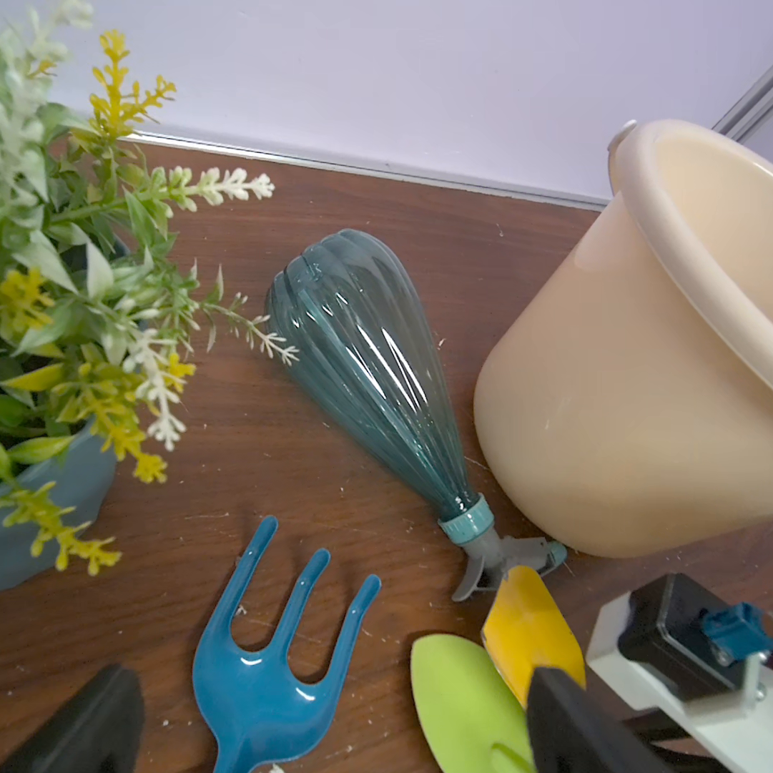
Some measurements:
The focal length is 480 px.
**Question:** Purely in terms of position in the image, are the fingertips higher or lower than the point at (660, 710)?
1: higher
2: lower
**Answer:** 1

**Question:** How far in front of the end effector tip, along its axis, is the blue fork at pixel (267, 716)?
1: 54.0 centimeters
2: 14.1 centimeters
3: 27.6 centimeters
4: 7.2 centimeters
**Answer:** 4

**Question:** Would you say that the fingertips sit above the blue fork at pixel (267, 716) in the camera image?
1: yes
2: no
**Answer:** 1

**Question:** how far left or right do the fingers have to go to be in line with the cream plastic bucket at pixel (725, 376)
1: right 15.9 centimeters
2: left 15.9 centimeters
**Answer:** 1

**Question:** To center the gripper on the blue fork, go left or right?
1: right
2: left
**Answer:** 2

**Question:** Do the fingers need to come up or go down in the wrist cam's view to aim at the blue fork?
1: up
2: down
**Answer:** 2

